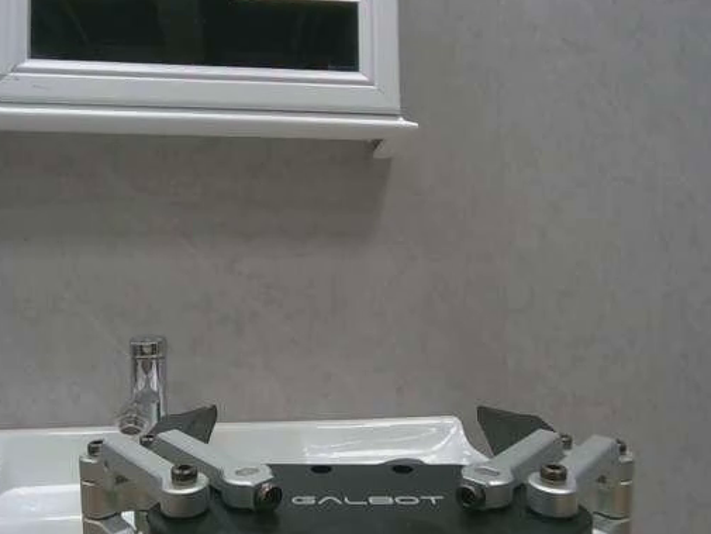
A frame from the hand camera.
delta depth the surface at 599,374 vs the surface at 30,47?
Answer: About 21.1 centimetres.
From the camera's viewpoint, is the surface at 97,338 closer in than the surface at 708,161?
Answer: Yes.
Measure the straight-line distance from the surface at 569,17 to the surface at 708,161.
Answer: About 30.7 centimetres.
